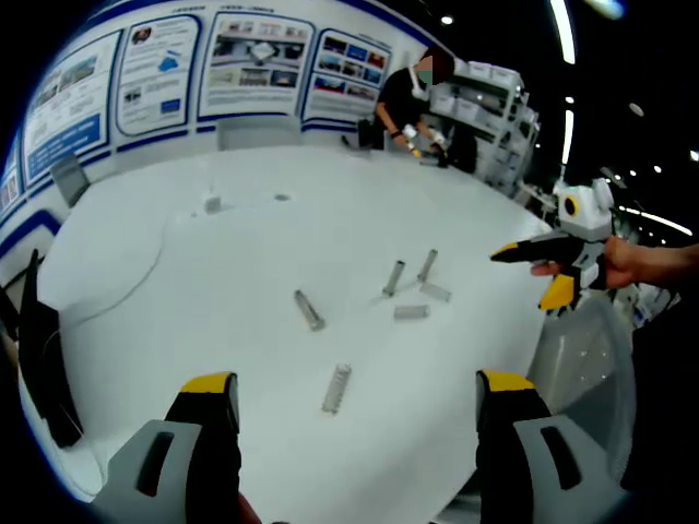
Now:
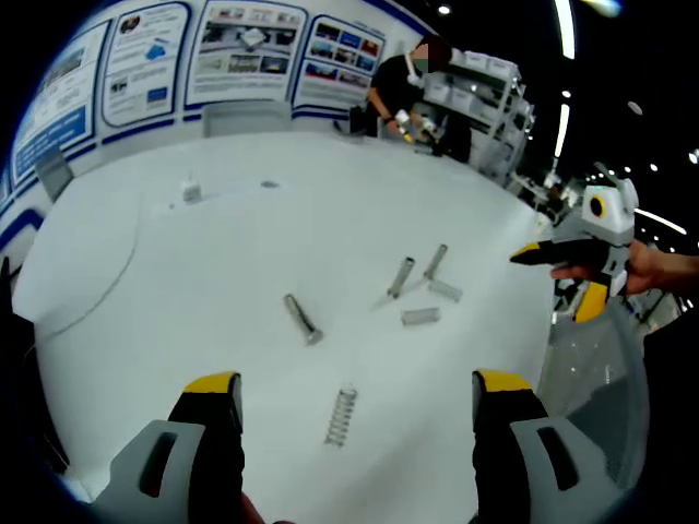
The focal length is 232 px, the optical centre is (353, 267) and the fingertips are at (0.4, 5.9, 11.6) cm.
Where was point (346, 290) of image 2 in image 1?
[347, 288]
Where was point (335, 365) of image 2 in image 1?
[335, 349]
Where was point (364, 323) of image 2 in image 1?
[361, 316]
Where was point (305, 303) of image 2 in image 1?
[311, 297]
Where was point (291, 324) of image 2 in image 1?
[298, 314]
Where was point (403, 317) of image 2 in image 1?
[395, 311]
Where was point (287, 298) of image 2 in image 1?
[297, 293]
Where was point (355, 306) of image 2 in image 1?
[354, 301]
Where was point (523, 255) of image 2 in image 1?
[503, 254]
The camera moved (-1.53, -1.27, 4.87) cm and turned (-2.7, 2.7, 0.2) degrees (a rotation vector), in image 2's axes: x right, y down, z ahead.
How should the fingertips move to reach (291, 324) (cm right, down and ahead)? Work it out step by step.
Same point in image 1: (298, 314)
Lens distortion: small
Corrected for the turn = (298, 314) rotated by (2.7, -2.7, -0.2) degrees = (287, 303)
Shift in y = 303 - 324 = -21 px
Pixels from centre = 303 - 267 = 36 px
Depth = (focal length · move down - pixels from centre · move ahead) / shift = (232 · (-1.27) - 36 · 4.87) / (-21) = (-294.64 - 175.32) / (-21) = -469.96 / (-21) = 22.4 cm
Right of the camera ≈ -6.3 cm
Down from the camera ≈ 5.8 cm
From the fingertips = (right, down, depth) - fingertips = (-6.3, 5.8, 22.4) - (0.4, 5.9, 11.6) = (-6.7, -0.1, 10.8) cm
Between the fingers? no
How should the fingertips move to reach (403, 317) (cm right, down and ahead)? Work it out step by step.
Same point in image 1: (395, 311)
Lens distortion: small
Corrected for the turn = (395, 311) rotated by (2.7, -2.7, -0.2) degrees = (384, 299)
Shift in x = 384 - 403 = -19 px
Pixels from centre = 384 - 353 = 31 px
Depth = (focal length · move right - pixels from centre · move ahead) / shift = (232 · (-1.53) - 31 · 4.87) / (-19) = (-354.96 - 150.97) / (-19) = -505.93 / (-19) = 26.6 cm
Right of the camera ≈ 5.9 cm
Down from the camera ≈ 5.9 cm
From the fingertips = (right, down, depth) - fingertips = (5.9, 5.9, 26.6) - (0.4, 5.9, 11.6) = (5.5, 0.0, 15.0) cm
Between the fingers? no
